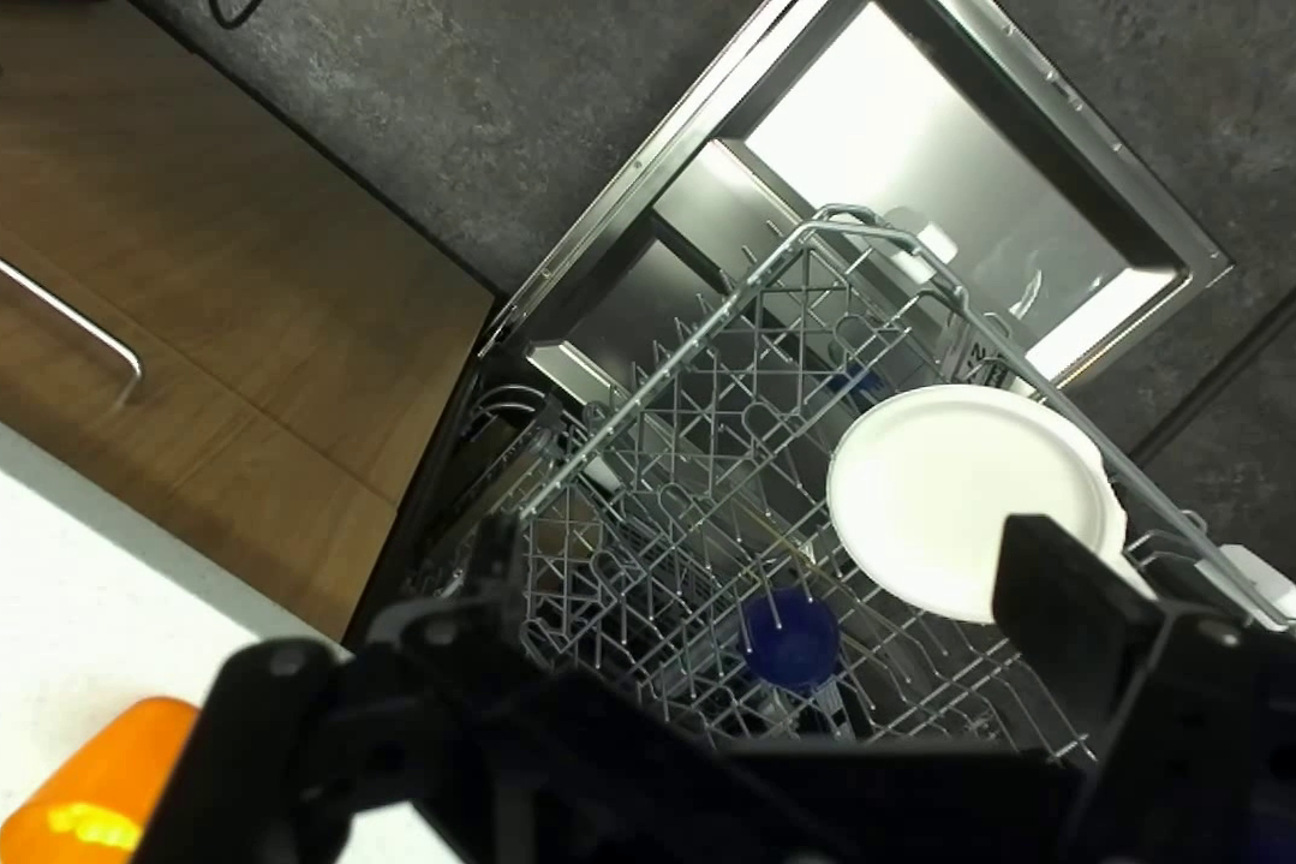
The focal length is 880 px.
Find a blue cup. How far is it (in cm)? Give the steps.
Position in the image: (793, 639)
Edge pixels: (790, 587), (790, 692)
Apparent size = 692 − 587 = 105 px
Physical size ≈ 8.3 cm
Distance = focal length × physical size ÷ apparent size = 880 × 8.3 ÷ 105 = 69.6 cm
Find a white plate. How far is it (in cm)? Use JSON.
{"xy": [956, 493], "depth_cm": 58.6}
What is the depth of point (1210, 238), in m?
0.972
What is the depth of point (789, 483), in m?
0.735
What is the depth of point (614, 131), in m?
1.195
